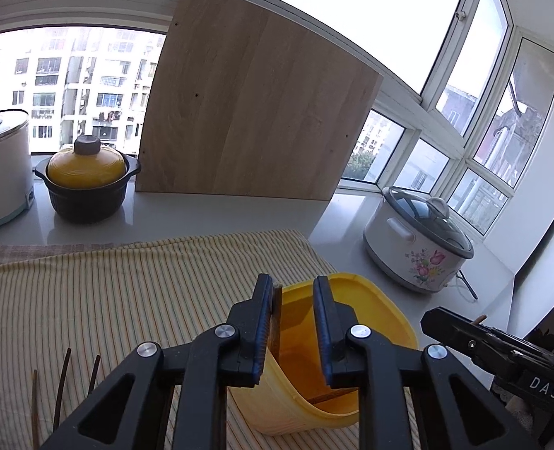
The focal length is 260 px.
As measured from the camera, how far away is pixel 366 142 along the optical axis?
2.864 ft

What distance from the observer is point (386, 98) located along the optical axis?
2.230ft

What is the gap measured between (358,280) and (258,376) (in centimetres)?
19.4

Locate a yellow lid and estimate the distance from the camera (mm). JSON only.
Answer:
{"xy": [85, 176], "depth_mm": 296}

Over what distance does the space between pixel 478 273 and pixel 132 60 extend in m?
1.296

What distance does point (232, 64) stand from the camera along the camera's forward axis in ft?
1.318

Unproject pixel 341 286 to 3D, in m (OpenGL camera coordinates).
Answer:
(0.064, -0.062, -0.243)

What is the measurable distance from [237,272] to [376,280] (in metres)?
0.302

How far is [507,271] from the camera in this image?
1.004 m

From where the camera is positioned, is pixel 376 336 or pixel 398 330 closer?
pixel 376 336

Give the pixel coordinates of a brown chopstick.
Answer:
(277, 321)

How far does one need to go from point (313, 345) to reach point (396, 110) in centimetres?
80.2

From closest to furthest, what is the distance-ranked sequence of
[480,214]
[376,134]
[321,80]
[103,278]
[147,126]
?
1. [103,278]
2. [147,126]
3. [321,80]
4. [376,134]
5. [480,214]

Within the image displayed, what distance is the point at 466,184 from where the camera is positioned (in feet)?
4.415

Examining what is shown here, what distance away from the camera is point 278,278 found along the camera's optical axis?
16.04 inches

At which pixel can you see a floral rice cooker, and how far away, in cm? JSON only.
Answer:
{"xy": [419, 238], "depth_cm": 44.3}

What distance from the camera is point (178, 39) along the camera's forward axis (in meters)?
0.328

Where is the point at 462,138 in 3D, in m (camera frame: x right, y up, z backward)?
(1.095, 0.511, -1.158)

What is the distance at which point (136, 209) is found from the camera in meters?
0.416

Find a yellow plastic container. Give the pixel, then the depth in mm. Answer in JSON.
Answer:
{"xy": [377, 309], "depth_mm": 230}

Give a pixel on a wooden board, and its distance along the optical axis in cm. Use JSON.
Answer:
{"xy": [249, 114], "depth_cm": 48.3}

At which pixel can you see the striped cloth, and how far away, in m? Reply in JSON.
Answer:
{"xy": [104, 288], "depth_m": 0.265}

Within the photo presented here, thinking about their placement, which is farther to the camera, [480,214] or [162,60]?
[480,214]
